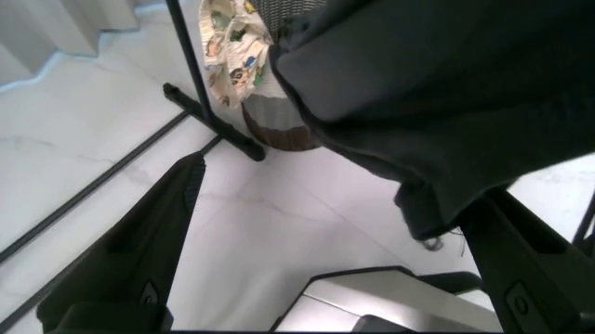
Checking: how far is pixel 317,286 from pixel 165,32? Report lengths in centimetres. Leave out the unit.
109.2
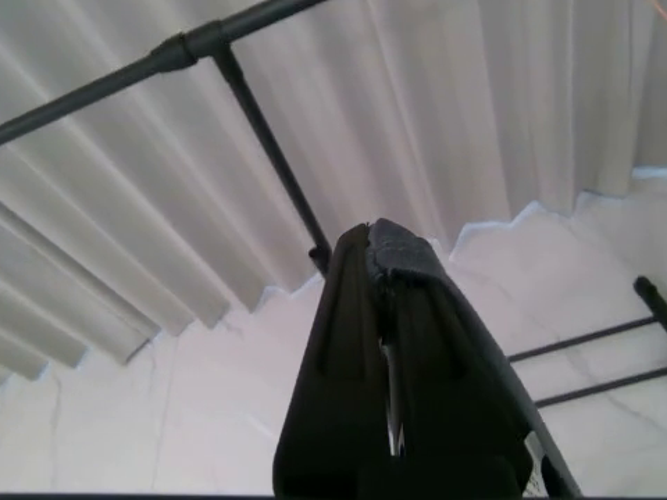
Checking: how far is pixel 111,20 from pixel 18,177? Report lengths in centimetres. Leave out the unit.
53.5
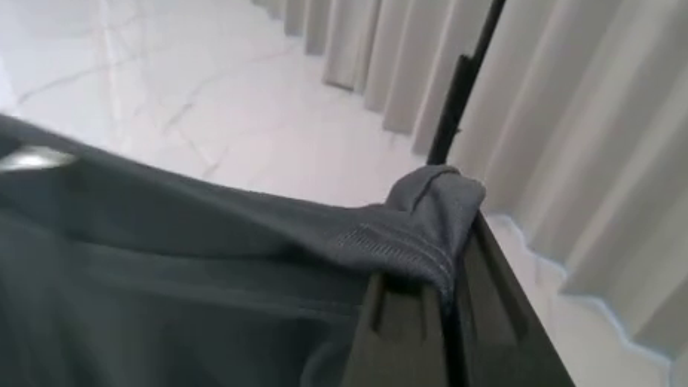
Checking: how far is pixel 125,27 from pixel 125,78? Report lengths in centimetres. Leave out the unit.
44.2
